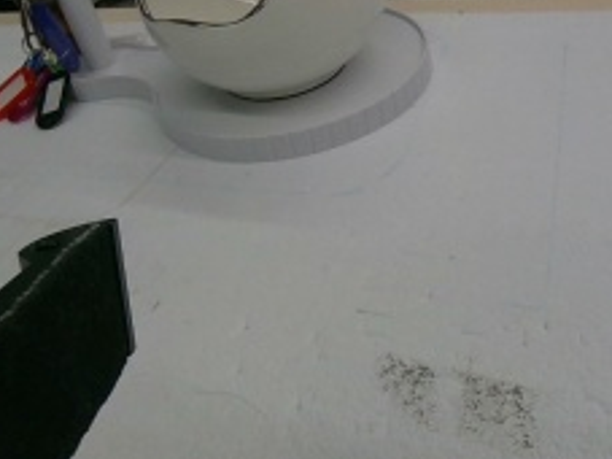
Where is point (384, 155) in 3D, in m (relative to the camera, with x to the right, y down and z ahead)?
(0.039, -0.037, 0.289)

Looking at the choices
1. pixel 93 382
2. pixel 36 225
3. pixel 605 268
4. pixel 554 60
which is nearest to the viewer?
pixel 93 382

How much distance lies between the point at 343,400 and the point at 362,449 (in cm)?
1.8

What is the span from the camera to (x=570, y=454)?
0.16 m

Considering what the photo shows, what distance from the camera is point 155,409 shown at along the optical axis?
0.21 metres

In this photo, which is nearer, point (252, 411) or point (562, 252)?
point (252, 411)

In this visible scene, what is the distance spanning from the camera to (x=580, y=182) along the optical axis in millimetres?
246

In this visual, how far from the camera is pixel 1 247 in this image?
295mm

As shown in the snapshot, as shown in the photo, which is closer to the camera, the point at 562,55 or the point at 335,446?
the point at 335,446

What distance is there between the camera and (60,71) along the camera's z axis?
399 mm

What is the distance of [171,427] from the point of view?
0.653ft

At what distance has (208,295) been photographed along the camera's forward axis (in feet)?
0.79

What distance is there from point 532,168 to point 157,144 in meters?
0.20

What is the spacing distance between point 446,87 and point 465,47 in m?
0.05

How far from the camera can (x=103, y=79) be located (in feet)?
1.29

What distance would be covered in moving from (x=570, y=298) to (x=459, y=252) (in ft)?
0.15

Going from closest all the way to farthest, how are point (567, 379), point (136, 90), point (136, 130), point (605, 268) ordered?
point (567, 379) → point (605, 268) → point (136, 130) → point (136, 90)

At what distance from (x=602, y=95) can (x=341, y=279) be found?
0.570 ft

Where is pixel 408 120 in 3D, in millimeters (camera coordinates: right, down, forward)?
(55, -58, 308)

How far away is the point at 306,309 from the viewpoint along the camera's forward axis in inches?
8.86

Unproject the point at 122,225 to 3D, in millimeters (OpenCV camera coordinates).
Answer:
(-88, -2, 289)

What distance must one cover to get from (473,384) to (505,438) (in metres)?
0.02

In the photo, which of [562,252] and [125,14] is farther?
[125,14]
